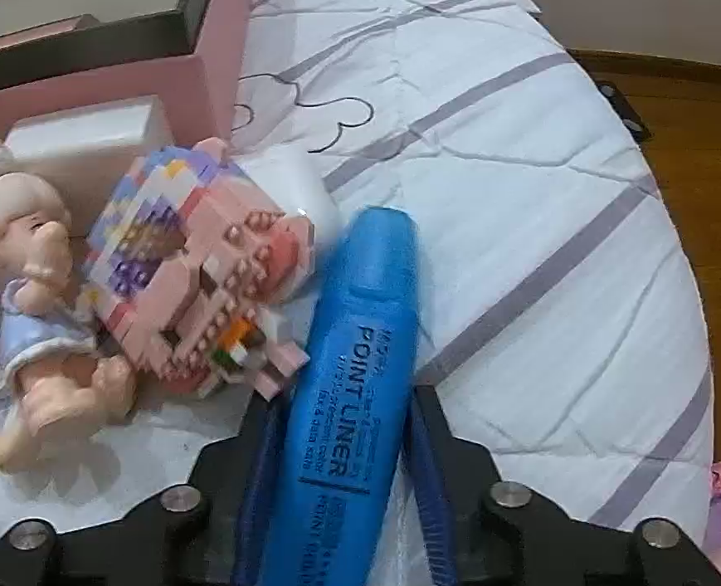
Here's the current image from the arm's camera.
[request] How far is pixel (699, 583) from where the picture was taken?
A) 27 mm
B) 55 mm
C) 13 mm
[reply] B) 55 mm
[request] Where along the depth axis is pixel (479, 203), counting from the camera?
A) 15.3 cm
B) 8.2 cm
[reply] A) 15.3 cm
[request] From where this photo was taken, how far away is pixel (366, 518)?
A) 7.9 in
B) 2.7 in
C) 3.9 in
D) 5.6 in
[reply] C) 3.9 in
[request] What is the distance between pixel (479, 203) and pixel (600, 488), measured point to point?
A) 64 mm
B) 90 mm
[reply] B) 90 mm
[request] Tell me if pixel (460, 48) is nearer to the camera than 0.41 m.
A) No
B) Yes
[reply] B) Yes
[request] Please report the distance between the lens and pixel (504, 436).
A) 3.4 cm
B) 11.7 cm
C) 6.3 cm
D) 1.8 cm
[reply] B) 11.7 cm
